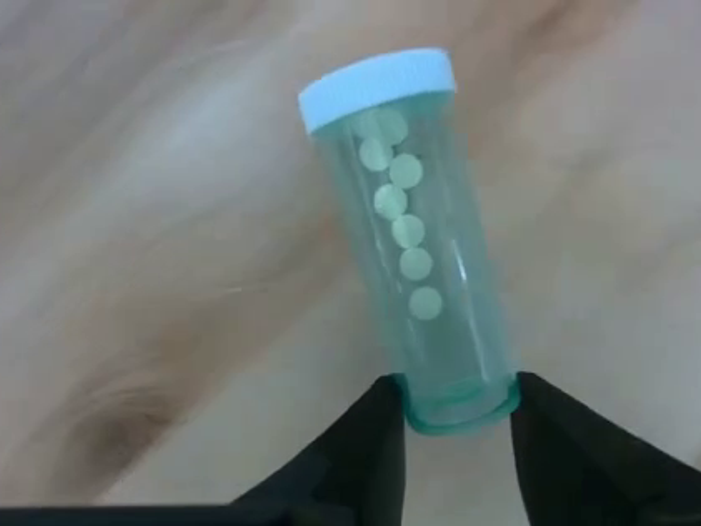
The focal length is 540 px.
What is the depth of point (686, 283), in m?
0.124
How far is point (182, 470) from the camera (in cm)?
11.5
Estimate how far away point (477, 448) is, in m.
0.122
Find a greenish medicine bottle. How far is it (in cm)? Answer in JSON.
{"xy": [377, 105], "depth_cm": 8.4}
